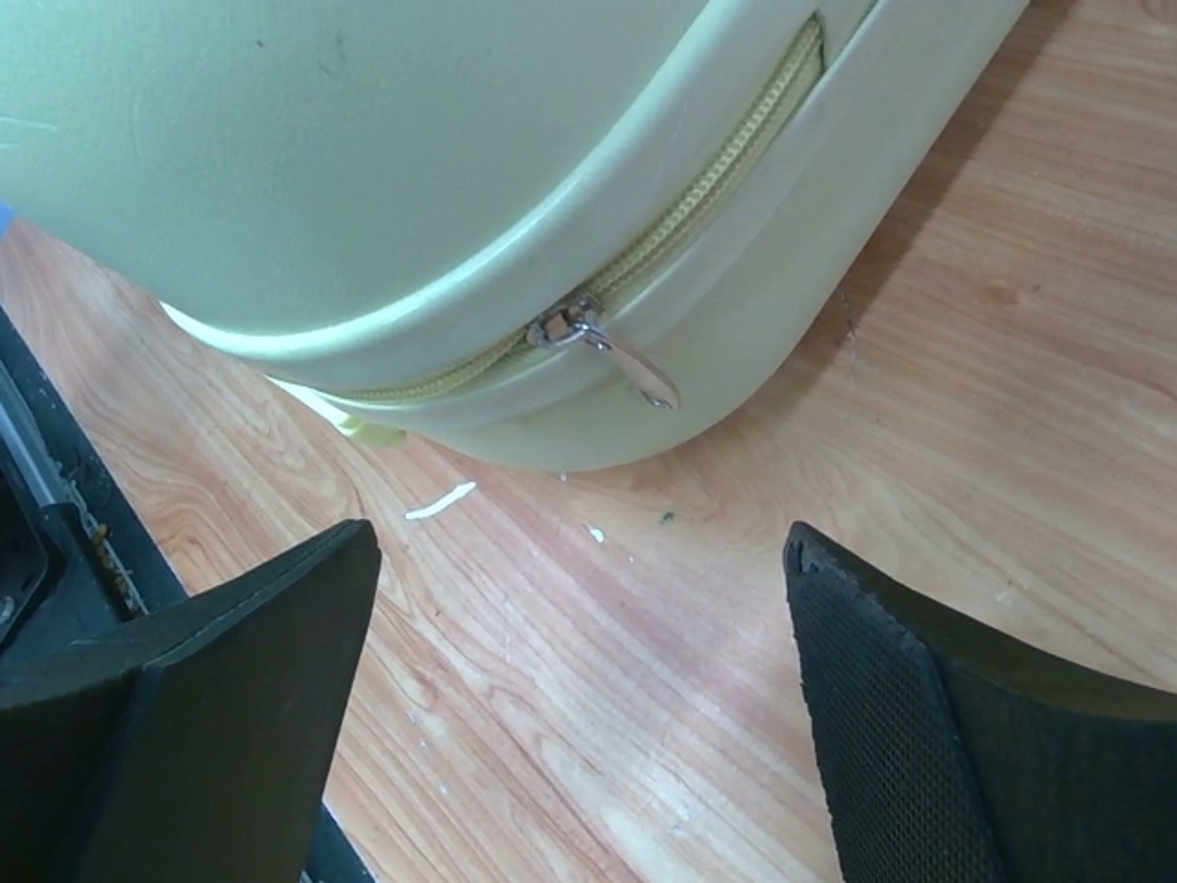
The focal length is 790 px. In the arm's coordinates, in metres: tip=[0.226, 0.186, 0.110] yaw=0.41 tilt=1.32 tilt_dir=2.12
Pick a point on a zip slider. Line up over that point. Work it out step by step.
Zip slider: pixel (569, 326)
Where the gripper would land: (740, 628)
Error right in the image ≈ 0.006 m, after correcting for the viewing angle (in raw pixels, the point is left of the landing spot)
Error up in the image ≈ 0.038 m
Image right, in the arm's axes = (cos(yaw), sin(yaw)) = (cos(0.41), sin(0.41)) = (0.917, 0.399)
Image up, in the arm's axes = (-sin(yaw), cos(yaw)) = (-0.399, 0.917)
Move = error right × image right + error up × image up = 0.006 × (0.917, 0.399) + 0.038 × (-0.399, 0.917) = (-0.010, 0.037) m
Target = tip + move = (0.226, 0.186) + (-0.010, 0.037) = (0.216, 0.223) m
Length of the move = √((-0.010)² + 0.037²) = 0.038 m
Lined up before moving (within 0.02 m)? 0.038 ≥ 0.02, so no
